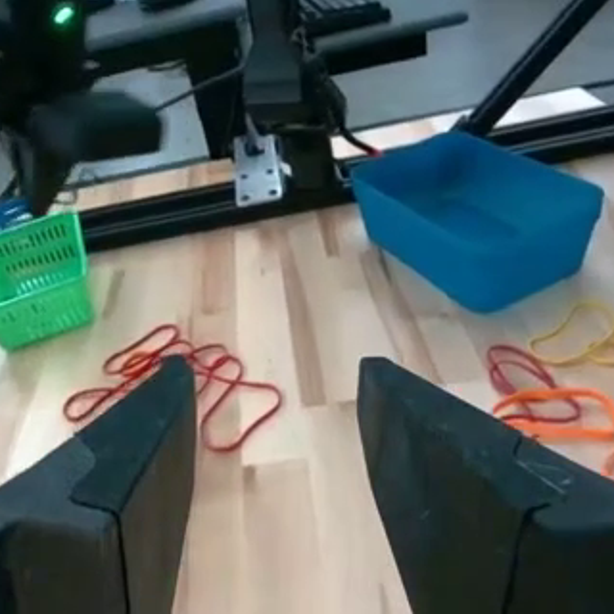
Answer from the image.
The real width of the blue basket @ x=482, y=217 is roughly 0.204 m.
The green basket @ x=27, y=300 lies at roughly 0.545 m from the camera.
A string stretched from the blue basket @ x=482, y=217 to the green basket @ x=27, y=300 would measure 0.423 m.
